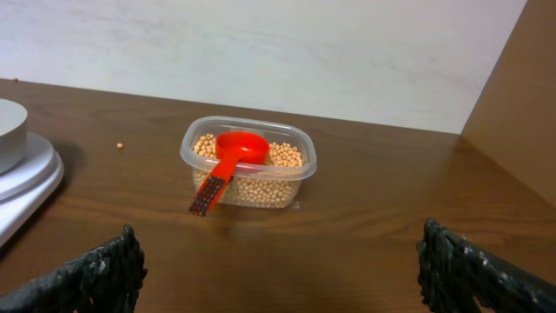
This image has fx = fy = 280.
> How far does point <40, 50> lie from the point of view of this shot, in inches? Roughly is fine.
approximately 20 in
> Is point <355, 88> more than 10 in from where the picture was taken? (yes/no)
yes
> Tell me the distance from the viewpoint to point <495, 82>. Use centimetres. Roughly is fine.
approximately 64 cm
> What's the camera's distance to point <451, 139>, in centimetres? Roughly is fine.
approximately 66 cm
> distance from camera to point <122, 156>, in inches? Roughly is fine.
approximately 16 in
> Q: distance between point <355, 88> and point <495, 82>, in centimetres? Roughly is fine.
approximately 32 cm
